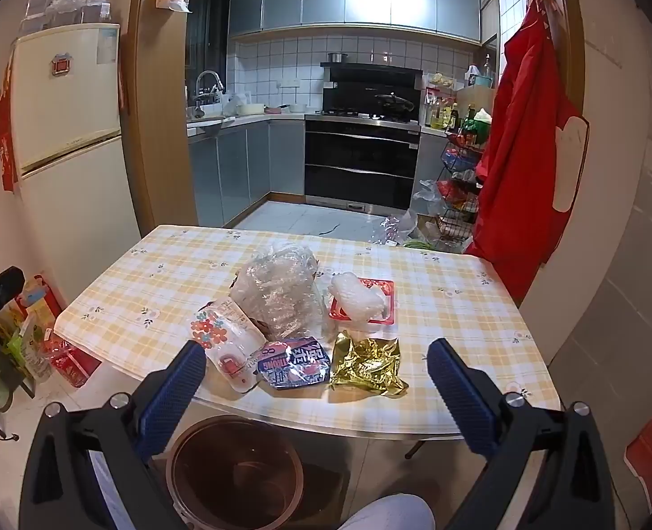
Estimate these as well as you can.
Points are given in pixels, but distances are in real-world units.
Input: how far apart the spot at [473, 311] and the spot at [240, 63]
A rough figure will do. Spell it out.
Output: three hundred two centimetres
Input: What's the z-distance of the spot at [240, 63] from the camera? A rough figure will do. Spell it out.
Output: two hundred twenty-two centimetres
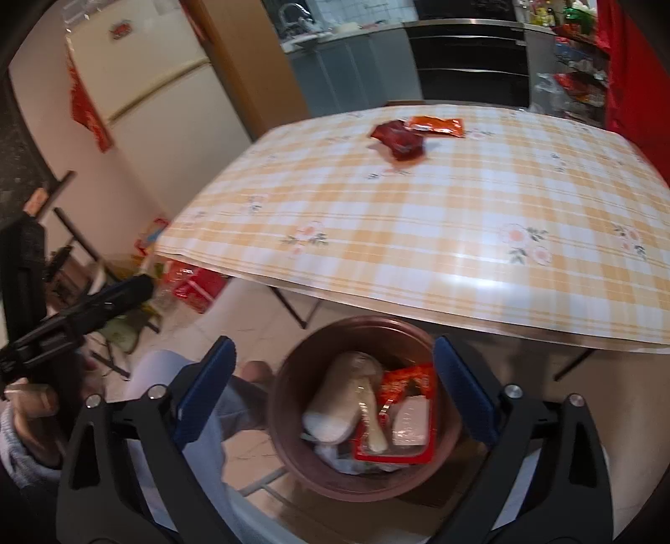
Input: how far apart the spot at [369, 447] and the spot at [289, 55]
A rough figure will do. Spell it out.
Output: one hundred fifty-five centimetres
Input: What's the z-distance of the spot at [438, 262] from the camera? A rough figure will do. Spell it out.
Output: twenty-five centimetres
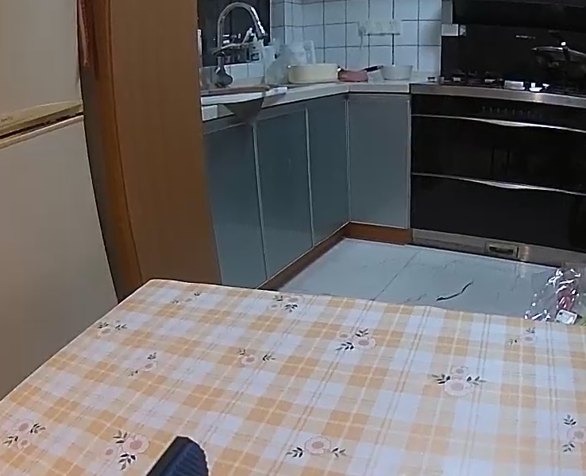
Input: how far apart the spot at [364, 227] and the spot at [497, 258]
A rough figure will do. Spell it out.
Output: sixty-nine centimetres
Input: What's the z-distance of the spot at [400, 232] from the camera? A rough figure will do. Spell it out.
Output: two hundred thirty-nine centimetres
